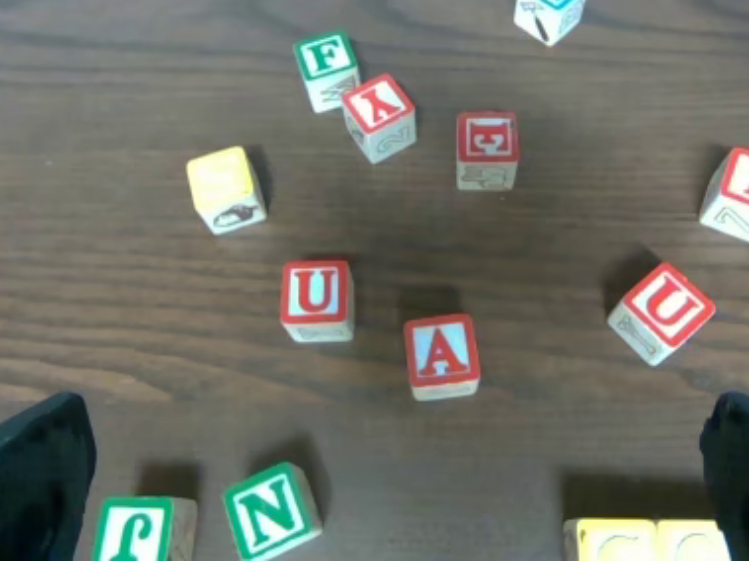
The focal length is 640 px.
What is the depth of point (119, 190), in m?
0.36
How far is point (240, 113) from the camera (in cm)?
38.3
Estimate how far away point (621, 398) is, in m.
0.29
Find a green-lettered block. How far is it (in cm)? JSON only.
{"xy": [271, 508], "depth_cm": 25.4}
